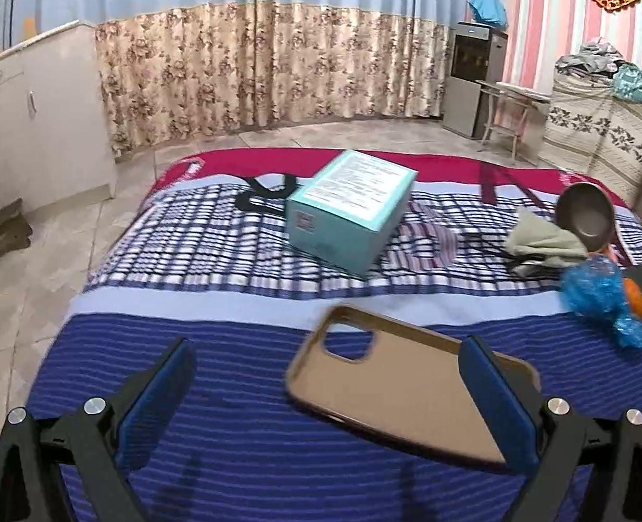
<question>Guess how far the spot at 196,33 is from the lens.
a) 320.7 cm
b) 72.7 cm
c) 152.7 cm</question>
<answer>c)</answer>
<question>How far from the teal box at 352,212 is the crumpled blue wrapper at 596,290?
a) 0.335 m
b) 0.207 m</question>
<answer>b)</answer>
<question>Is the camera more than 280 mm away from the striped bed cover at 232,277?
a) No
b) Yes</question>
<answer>a)</answer>
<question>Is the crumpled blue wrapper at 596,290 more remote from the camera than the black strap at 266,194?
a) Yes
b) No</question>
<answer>b)</answer>
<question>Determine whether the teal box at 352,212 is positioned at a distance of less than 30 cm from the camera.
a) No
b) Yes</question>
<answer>b)</answer>
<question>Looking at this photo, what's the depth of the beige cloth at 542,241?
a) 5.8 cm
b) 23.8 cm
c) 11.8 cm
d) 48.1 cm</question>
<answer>b)</answer>
